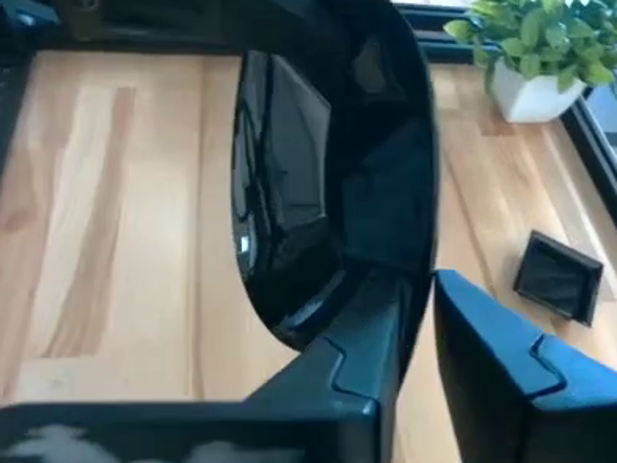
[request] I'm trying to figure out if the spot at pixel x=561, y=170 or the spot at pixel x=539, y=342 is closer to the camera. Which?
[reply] The spot at pixel x=539, y=342.
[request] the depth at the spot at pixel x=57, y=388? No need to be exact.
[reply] 32 centimeters.
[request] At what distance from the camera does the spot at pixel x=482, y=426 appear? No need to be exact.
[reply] 7 centimeters.
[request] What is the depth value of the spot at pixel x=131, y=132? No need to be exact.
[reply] 43 centimeters.
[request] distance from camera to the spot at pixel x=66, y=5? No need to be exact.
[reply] 13 centimeters.
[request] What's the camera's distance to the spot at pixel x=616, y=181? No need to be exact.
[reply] 42 centimeters.
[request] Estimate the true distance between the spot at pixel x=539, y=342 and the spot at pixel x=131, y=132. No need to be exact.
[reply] 41 centimeters.
